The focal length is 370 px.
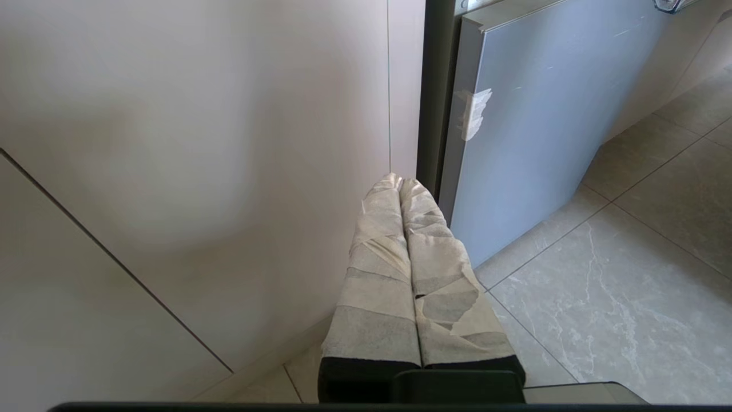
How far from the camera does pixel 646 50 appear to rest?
2.826 feet

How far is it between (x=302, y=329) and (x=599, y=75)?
90.0 cm

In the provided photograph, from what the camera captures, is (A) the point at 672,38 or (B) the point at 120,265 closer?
(B) the point at 120,265

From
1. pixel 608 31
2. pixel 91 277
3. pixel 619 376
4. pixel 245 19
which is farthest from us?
pixel 619 376

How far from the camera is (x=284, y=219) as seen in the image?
63.8cm

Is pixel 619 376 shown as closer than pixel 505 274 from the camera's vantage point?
Yes

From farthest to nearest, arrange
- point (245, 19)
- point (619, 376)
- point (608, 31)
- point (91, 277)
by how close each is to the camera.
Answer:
point (619, 376) → point (608, 31) → point (91, 277) → point (245, 19)

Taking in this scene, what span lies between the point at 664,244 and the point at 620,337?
397 millimetres

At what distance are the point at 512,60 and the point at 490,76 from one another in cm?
4.5

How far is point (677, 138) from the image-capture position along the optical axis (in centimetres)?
147.6

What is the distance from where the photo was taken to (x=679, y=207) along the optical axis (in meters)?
1.28

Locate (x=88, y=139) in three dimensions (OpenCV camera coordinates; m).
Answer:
(-0.282, -0.072, 0.381)

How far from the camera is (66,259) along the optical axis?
44.7 centimetres

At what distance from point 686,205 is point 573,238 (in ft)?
1.46

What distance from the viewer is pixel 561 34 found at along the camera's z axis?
24.54 inches

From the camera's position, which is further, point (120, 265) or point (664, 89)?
point (664, 89)

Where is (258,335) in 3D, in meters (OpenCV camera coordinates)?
(-0.239, 0.284, 0.840)

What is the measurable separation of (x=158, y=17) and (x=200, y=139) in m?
0.14

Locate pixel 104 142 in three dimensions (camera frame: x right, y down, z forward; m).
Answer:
(-0.274, -0.071, 0.392)

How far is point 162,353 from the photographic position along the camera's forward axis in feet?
2.21

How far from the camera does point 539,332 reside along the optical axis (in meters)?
1.04

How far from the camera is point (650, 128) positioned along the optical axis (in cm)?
151.8

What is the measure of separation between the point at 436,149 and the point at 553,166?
0.43 meters
